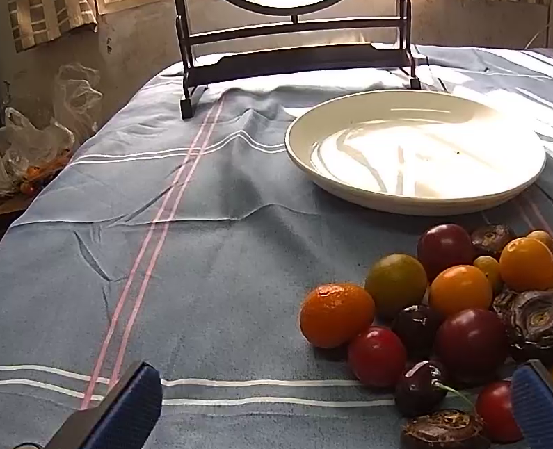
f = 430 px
Q1. Quick one: depth of pixel (371, 302), in cm?
A1. 23.0 centimeters

Q2. Of the two, pixel (448, 268) and pixel (14, 69), which is closest to the camera?
A2. pixel (448, 268)

Q3. In terms of depth, which comes first from the camera: pixel (437, 139) or pixel (415, 14)?
A3. pixel (437, 139)

Q4. What distance is there between pixel (343, 248) and pixel (371, 302), in cm?
A4. 8.9 centimeters

Q5. how about pixel (220, 292), is it farther than 20 centimeters from the camera
A5. yep

Q6. What distance separates pixel (343, 248) from the camera, in cm?
A6. 31.6 centimeters

